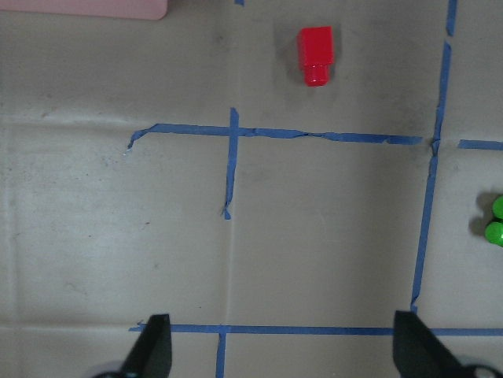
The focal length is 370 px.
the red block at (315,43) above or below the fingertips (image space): Above.
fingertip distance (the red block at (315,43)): 30.2 cm.
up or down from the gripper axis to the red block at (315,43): Up.
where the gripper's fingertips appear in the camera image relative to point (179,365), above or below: Above.
